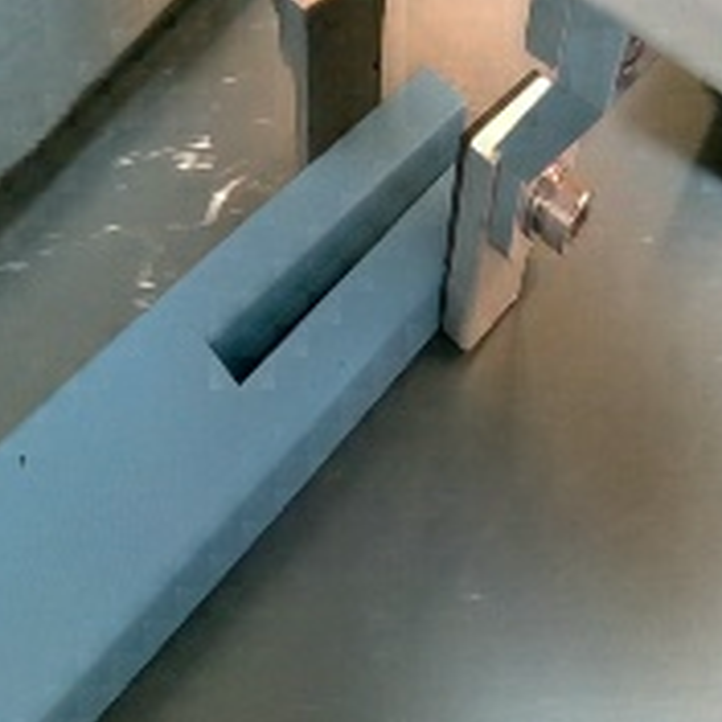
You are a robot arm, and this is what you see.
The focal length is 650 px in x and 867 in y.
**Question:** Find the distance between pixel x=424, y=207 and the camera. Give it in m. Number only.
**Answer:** 0.145

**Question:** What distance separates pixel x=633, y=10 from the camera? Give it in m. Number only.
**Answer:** 0.066

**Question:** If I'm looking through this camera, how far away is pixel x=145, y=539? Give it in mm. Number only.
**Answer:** 112

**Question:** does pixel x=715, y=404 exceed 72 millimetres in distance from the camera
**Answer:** Yes

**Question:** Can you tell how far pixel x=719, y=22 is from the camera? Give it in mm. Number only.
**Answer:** 60

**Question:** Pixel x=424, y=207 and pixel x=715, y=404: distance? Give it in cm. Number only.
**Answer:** 6.9

